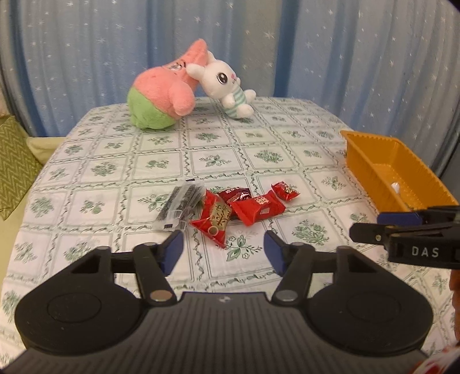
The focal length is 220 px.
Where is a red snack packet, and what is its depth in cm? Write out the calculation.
Position in the image: (213, 219)
Opposite edges: (206, 236), (225, 201)
Size in the image = √((225 − 206)² + (236 − 201)²) = 40 px
Physical size ≈ 4.8 cm
Distance from the camera = focal length × physical size ÷ size in the image = 220 × 4.8 ÷ 40 = 26.4 cm
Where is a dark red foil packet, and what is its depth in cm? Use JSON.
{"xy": [235, 194], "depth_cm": 30.0}
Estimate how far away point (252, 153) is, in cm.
39.9
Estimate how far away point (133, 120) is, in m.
0.443
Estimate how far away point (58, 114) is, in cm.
82.8
